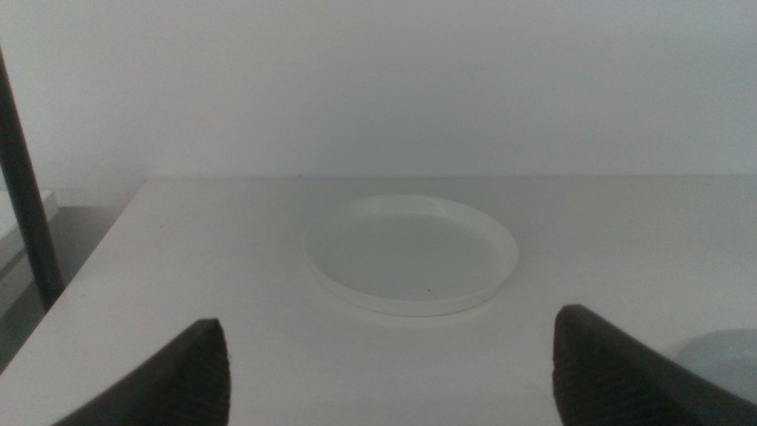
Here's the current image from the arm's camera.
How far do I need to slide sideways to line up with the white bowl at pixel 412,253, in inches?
right: 1.1 inches
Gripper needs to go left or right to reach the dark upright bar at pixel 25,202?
left
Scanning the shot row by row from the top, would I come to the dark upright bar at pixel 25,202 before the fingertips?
yes
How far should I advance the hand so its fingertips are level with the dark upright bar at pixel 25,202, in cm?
approx. 27.9 centimeters
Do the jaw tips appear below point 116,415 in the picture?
no
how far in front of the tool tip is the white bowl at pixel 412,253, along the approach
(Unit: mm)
approx. 336 millimeters
